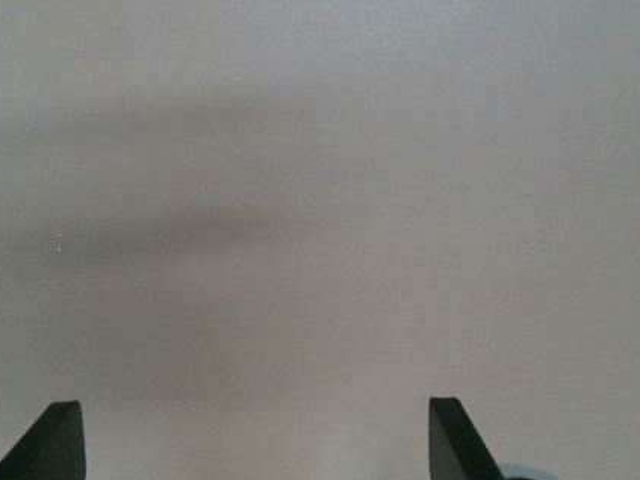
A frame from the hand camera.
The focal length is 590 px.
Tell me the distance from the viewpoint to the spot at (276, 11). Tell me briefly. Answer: The distance between the lens and the spot at (276, 11) is 49 cm.
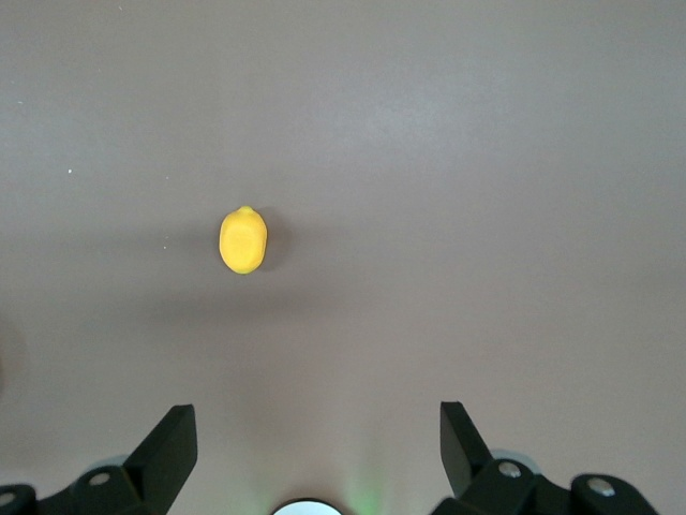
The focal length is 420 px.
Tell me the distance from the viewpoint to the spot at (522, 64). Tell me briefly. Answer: The distance between the lens and the spot at (522, 64) is 54 cm.
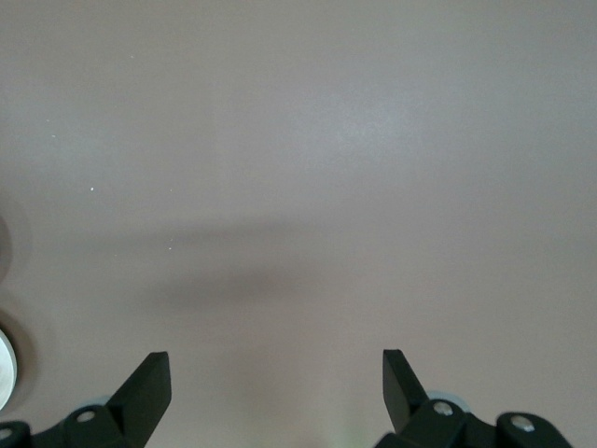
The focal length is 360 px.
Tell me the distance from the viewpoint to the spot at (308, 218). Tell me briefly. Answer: The distance between the lens and the spot at (308, 218) is 59 cm.
